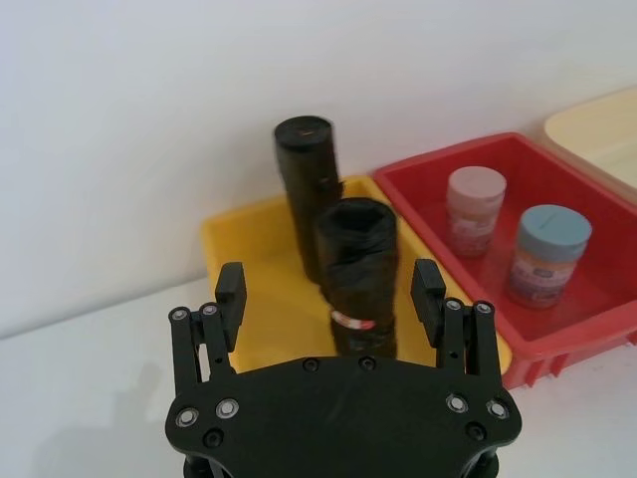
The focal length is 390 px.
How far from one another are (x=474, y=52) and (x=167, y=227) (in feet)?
1.13

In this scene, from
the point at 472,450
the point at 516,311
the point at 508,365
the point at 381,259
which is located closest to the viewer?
the point at 472,450

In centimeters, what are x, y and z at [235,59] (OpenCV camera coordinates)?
(-6.4, -14.1, 30.3)

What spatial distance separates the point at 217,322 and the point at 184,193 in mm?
229

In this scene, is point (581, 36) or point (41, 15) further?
point (581, 36)

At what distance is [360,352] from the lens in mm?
273

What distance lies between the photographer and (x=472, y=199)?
1.183 ft

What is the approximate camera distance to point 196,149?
33.0 cm

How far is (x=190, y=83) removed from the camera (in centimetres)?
29.9

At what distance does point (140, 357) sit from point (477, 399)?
324 mm

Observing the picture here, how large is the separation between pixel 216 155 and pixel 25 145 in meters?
0.14

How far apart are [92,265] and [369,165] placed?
0.29 metres

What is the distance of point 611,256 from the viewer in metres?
0.36

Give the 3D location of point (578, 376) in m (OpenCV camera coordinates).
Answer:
(0.213, 0.111, 0.315)

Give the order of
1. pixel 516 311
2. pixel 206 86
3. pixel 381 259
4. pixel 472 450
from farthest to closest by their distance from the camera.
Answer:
pixel 516 311 → pixel 206 86 → pixel 381 259 → pixel 472 450

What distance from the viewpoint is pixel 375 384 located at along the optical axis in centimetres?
10.6

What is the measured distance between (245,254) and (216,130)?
0.467 feet

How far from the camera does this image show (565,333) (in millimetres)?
261

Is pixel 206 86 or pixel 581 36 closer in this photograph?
pixel 206 86

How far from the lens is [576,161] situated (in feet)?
1.31

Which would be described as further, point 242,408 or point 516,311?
point 516,311

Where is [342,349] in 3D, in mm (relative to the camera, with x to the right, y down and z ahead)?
(18, 78, 281)

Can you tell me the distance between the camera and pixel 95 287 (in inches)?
14.78
